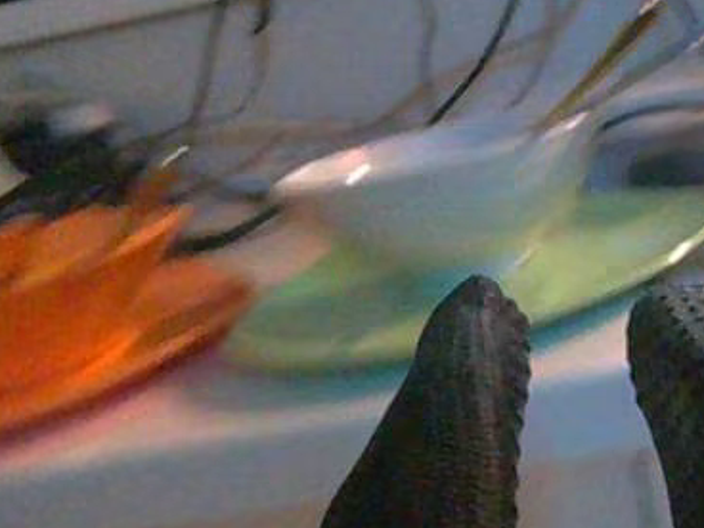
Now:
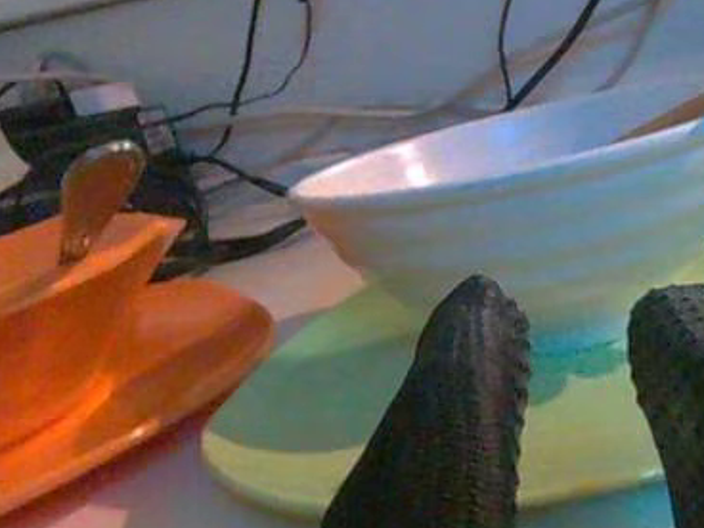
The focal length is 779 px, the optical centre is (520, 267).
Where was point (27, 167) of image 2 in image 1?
[24, 175]
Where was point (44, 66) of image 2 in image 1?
[23, 88]
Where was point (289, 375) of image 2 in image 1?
[276, 312]
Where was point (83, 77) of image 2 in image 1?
[61, 98]
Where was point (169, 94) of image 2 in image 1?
[138, 112]
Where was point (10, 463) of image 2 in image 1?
[78, 378]
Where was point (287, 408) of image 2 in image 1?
[278, 328]
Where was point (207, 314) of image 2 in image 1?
[201, 283]
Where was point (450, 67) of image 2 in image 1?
[382, 88]
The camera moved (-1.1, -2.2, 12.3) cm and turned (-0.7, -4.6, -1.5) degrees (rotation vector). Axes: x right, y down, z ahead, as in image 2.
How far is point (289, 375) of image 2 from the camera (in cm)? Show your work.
Match in image 1: (276, 312)
Lens distortion: small
With the camera's turn undone = (276, 312) rotated by (0.7, 4.6, 1.5) degrees = (342, 296)
Parallax in y = 296 - 375 = -79 px
Pixels from centre = 296 - 267 = 29 px
Depth = (focal length * move down - pixels from centre * move ahead) / parallax = (779 * (-2.2) - 29 * 12.3) / (-79) = (-1713.8 - 356.7) / (-79) = -2070.5 / (-79) = 26.2 cm
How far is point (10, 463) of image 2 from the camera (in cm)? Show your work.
Match in image 1: (78, 378)
Lens distortion: small
With the camera's turn undone = (78, 378) rotated by (0.7, 4.6, 1.5) degrees = (155, 354)
Parallax in x = 155 - 10 = 145 px
Pixels from centre = 155 - 520 = -365 px
Depth = (focal length * move right - pixels from centre * move ahead) / parallax = (779 * (-1.1) - (-365) * 12.3) / 145 = (-856.9 - (-4489.5)) / 145 = 3632.6 / 145 = 25.1 cm
